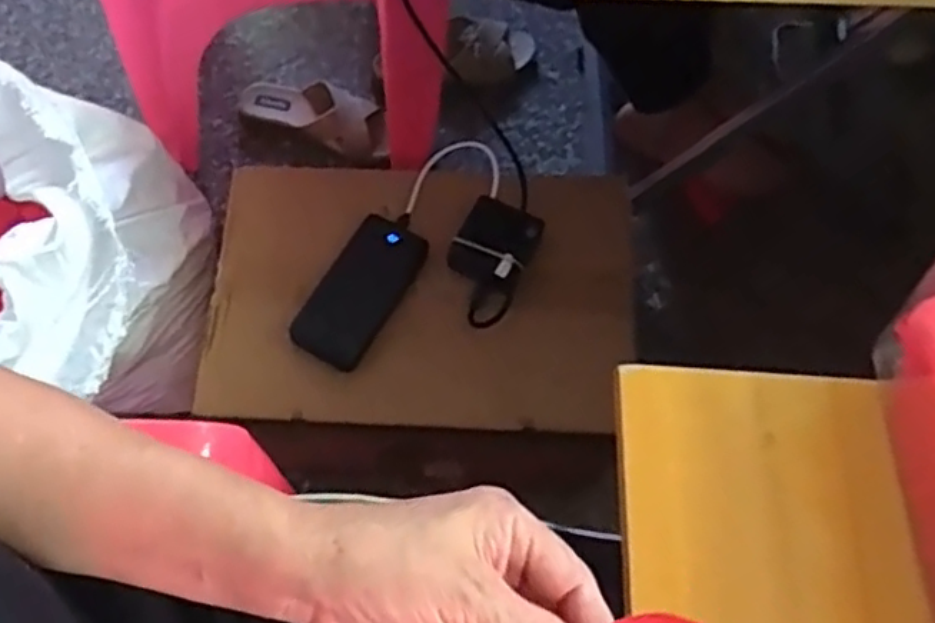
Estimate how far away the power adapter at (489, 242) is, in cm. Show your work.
Edges: (513, 206), (477, 281)
Actual size: about 8.2 cm
Size in pixels = sqrt((513 - 477)^2 + (281 - 206)^2) = 83 px
Focal length: about 830 px
Distance = focal length * actual size / size in pixels = 830 * 8.2 / 83 = 82.0 cm
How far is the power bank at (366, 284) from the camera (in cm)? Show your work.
Edges: (407, 215), (312, 355)
Actual size: about 16.8 cm
Size in pixels = sqrt((407 - 312)^2 + (355 - 215)^2) = 169 px
Distance = focal length * actual size / size in pixels = 830 * 16.8 / 169 = 82.5 cm
